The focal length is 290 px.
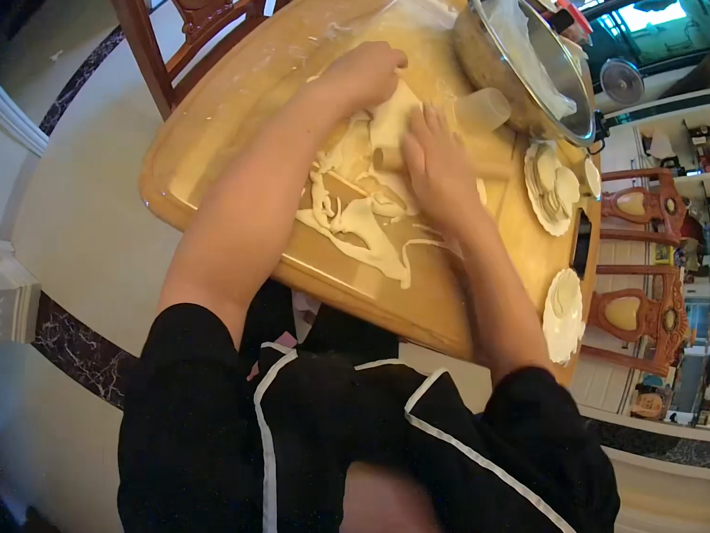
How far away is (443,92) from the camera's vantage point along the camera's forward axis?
36.8 cm

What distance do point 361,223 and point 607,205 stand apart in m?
1.612

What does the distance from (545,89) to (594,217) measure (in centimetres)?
44.9

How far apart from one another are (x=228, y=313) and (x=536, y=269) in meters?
0.481

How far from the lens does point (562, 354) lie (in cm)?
46.1

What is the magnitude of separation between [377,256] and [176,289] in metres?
0.205

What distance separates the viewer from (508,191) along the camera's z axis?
1.339 ft

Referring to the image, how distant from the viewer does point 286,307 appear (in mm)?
609

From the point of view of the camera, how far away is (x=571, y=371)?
1.751 feet

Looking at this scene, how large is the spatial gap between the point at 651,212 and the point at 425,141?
156.6cm

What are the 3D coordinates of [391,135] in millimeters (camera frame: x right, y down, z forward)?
(41, -157, 322)

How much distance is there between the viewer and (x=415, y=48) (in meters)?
0.347

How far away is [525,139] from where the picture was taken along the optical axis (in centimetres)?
43.2

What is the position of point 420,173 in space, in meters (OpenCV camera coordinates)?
(0.068, -0.098, 0.288)

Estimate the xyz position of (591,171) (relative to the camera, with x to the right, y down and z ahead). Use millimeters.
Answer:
(538, -222, 477)

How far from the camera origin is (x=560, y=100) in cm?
30.4

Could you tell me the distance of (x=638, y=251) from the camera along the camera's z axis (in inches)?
37.40
